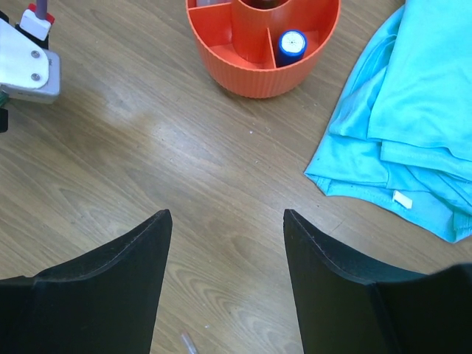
Operator: Tool tip moves 5.8 inches along its heading. Still short of the orange tub @ 237,35 afterwards? Return a boolean.
Robot: True
Operator: Need to know: does aligning with the teal cloth @ 399,134 require a leftward move of the jaws? Return a boolean.
Robot: False
Operator: Would the tool's pointing direction hit within 1 inch of the orange tub @ 237,35? Return a boolean.
Robot: True
